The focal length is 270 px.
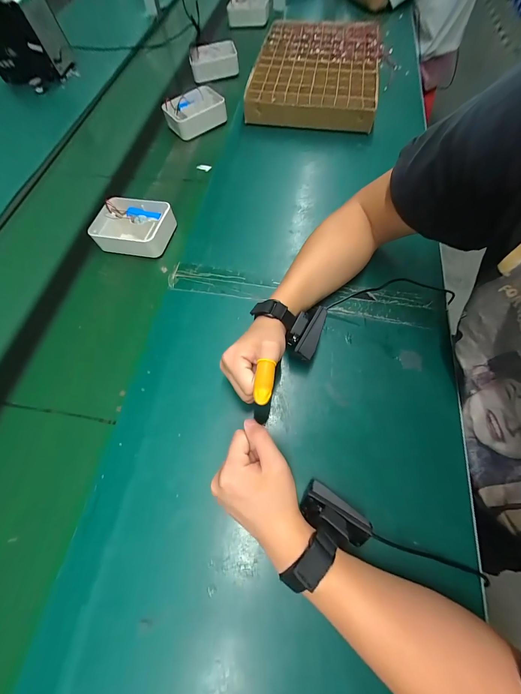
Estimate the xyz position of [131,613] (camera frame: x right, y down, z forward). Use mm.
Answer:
(-132, 274, 273)

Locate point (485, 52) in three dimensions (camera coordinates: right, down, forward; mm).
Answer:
(876, -1149, 1036)

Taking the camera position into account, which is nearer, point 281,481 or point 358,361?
point 281,481

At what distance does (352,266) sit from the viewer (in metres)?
0.393

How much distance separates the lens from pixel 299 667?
0.258m

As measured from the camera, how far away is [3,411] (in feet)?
1.235

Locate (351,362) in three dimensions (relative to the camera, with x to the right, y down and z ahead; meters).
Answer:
(0.131, 0.023, 0.380)

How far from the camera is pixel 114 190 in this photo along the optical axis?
579 mm

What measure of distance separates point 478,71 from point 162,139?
4.457 ft

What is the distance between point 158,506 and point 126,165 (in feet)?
2.125

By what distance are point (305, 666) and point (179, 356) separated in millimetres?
361

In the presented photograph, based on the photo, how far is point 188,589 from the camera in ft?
0.915

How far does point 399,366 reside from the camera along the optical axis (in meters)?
0.376

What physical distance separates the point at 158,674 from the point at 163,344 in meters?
0.349

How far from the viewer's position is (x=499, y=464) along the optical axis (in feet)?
0.995

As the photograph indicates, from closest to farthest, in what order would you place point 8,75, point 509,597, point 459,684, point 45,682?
point 459,684 < point 45,682 < point 509,597 < point 8,75

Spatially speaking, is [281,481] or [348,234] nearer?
[281,481]

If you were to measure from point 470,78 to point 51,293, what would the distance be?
1.698m

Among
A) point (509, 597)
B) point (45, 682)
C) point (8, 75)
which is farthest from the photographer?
point (8, 75)

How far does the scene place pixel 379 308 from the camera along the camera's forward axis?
1.360 ft

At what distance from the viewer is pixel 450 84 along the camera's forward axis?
1.071 m

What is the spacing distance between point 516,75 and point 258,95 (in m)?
0.542

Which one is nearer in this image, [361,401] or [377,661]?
[377,661]
